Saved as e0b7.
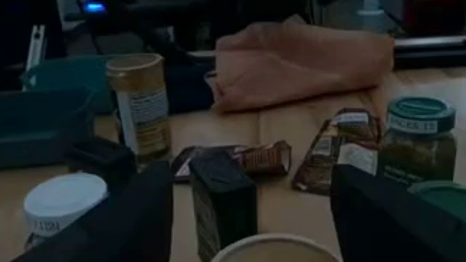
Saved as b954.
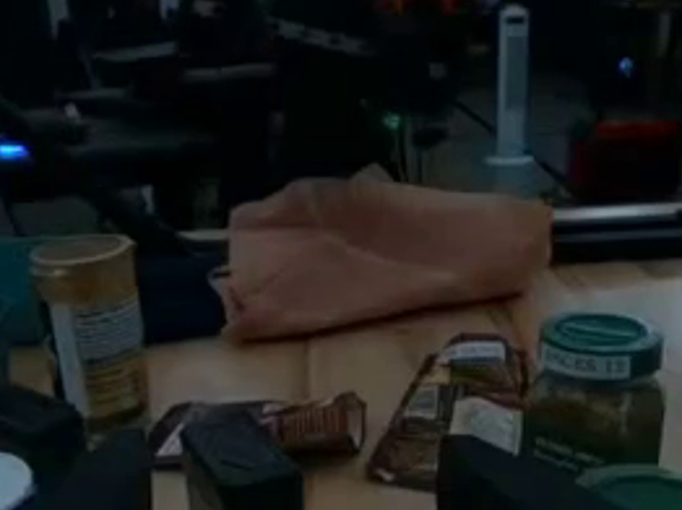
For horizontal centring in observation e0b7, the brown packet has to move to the left.
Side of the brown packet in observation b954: right.
